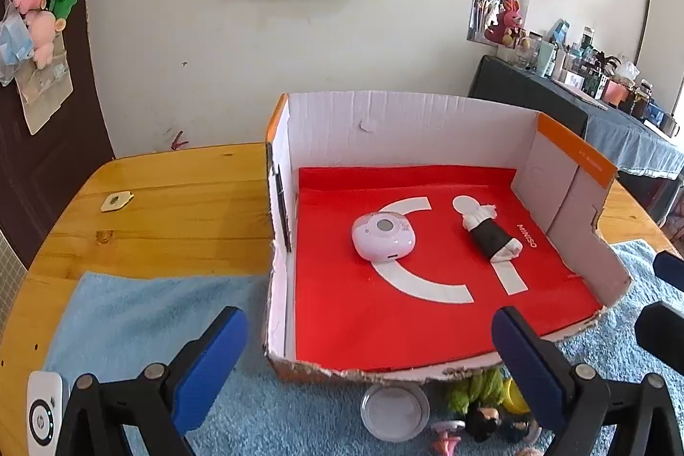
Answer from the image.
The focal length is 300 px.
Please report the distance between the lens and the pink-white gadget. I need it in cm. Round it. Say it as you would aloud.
Twenty-four centimetres.
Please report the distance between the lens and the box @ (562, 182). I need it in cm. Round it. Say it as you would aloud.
Twenty-six centimetres.
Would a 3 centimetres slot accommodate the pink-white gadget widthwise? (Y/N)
N.
